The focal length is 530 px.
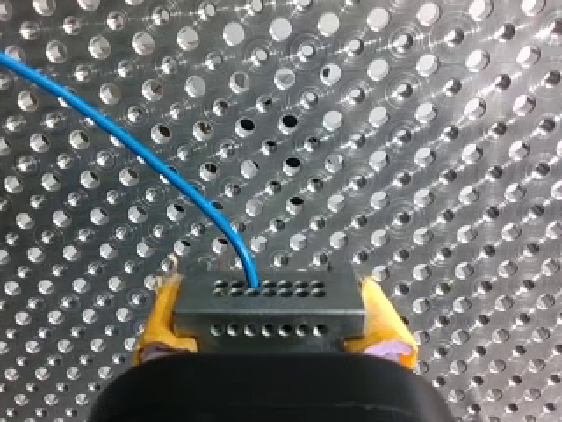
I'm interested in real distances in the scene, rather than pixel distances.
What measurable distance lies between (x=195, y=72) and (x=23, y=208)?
0.381 ft

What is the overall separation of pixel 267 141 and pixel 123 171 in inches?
2.86

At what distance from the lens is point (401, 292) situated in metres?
0.275

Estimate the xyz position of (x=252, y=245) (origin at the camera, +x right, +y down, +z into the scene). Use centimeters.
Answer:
(-1.5, 1.7, 26.8)

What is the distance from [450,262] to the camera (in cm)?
26.4

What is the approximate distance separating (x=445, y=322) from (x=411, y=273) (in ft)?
0.117

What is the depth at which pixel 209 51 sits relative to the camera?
230 millimetres

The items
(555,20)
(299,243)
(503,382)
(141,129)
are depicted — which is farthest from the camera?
(503,382)

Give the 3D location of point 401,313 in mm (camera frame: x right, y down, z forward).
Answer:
(63, 54, 278)

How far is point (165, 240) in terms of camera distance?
27.0 cm

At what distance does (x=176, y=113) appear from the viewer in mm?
243

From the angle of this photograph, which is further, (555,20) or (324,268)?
(324,268)

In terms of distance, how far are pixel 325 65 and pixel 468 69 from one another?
59mm

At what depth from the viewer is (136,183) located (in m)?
0.258

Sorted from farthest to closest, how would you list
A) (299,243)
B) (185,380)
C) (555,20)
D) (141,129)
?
1. (299,243)
2. (141,129)
3. (555,20)
4. (185,380)

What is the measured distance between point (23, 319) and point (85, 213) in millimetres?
85

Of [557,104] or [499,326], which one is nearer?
[557,104]

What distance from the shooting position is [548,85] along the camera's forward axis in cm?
22.8

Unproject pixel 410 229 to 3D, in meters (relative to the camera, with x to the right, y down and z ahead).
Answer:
(0.062, 0.009, 0.258)

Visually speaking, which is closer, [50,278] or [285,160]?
[285,160]

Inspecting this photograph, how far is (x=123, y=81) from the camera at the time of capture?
0.781 feet

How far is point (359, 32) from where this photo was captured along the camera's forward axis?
0.224 meters

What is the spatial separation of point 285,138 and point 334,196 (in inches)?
1.44
